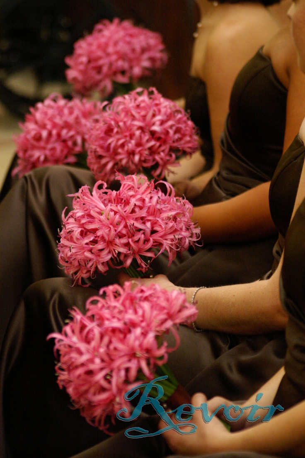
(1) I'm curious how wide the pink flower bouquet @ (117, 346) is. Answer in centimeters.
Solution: 18.0 centimeters
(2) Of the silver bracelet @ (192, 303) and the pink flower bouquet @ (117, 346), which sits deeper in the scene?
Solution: the silver bracelet
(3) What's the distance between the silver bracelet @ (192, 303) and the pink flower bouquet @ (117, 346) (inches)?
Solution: 9.9 inches
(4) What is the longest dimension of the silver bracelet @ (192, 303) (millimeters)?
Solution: 67 millimeters
